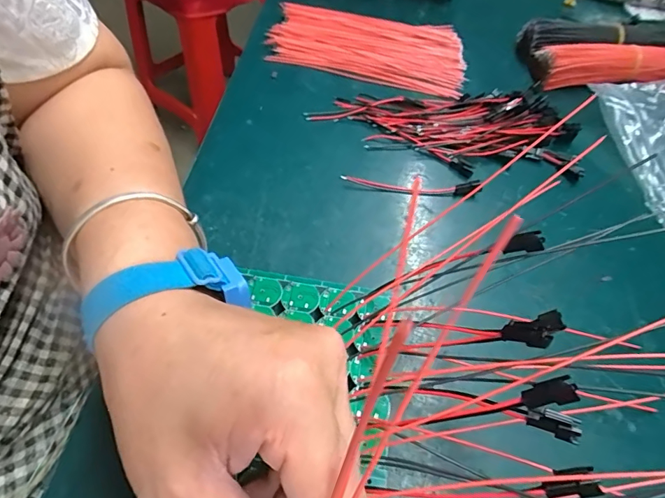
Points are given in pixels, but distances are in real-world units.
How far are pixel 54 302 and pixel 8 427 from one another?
0.245 ft

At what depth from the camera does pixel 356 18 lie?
457 mm

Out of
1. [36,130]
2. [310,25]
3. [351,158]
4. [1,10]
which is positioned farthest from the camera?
[310,25]

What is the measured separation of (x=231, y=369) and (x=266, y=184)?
0.20 meters

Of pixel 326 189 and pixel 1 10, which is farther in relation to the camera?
pixel 326 189

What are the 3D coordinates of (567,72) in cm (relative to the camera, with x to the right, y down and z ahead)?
(22.7, -17.1, 42.5)

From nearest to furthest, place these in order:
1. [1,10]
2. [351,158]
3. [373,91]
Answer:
[1,10] → [351,158] → [373,91]

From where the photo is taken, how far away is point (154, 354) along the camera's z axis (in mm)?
144

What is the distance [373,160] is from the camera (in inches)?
13.60

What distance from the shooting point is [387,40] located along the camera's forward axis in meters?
0.44

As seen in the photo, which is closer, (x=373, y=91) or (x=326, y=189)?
(x=326, y=189)

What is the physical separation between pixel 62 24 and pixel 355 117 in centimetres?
21.6

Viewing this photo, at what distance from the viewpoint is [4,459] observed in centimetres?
24.6

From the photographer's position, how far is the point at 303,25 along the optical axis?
0.44m

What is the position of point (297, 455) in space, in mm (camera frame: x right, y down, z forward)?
(-10, 59, 126)

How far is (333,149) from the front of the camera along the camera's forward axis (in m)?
0.35

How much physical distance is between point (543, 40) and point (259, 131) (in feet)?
1.01

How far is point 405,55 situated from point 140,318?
1.226 feet

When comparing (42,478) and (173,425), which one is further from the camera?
(42,478)

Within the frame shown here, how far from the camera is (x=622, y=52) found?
432 mm

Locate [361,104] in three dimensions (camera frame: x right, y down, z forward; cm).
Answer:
(2.5, -12.5, 38.0)

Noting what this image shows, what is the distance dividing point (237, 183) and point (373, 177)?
10.0 centimetres

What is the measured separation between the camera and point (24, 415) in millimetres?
251
